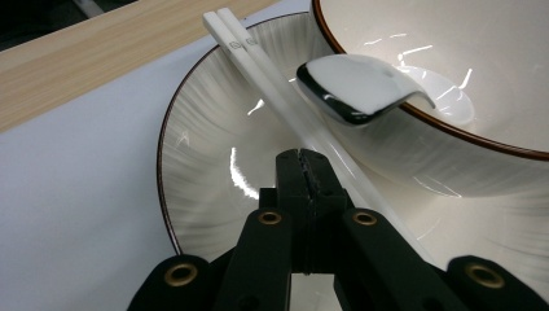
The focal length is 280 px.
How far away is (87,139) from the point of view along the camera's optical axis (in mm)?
143

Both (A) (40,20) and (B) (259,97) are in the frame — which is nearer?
(B) (259,97)

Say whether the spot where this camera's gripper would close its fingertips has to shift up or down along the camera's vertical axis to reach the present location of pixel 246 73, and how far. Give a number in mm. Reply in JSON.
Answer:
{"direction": "up", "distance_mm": 46}

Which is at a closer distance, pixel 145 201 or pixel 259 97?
pixel 145 201

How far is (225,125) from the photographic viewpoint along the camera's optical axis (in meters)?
0.14

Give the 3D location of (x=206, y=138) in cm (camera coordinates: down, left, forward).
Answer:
(-0.8, 3.1, 13.0)

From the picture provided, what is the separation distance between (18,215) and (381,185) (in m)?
0.17

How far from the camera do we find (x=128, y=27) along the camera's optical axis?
22.0cm

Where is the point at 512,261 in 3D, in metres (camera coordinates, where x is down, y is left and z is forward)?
(0.044, -0.100, 0.117)

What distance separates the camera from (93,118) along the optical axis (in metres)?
0.15

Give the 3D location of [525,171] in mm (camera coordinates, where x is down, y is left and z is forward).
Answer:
(4, -65, 73)

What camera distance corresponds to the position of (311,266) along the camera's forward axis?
0.08 m

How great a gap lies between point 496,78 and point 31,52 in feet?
0.95

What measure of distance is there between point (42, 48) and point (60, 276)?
175 millimetres

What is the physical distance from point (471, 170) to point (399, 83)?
0.04m

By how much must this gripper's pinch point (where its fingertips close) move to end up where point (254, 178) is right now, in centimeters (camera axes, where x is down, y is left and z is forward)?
(0.3, 1.9, 1.9)

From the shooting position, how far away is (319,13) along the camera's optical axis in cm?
8.8

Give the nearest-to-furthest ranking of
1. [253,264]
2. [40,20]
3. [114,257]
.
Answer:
[253,264]
[114,257]
[40,20]

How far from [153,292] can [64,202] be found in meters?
0.10

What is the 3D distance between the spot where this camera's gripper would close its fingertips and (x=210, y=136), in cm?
4.7

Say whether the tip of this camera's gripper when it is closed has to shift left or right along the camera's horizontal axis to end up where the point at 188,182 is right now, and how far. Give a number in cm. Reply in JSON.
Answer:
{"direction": "left", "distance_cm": 4.4}

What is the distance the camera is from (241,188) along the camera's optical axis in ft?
0.42

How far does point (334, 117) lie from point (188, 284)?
41 mm

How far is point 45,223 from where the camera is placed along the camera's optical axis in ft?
0.40

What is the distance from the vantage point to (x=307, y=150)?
0.329 feet

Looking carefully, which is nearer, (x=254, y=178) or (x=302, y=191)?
(x=302, y=191)

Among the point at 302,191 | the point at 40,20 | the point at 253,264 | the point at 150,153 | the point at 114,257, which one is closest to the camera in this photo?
the point at 253,264
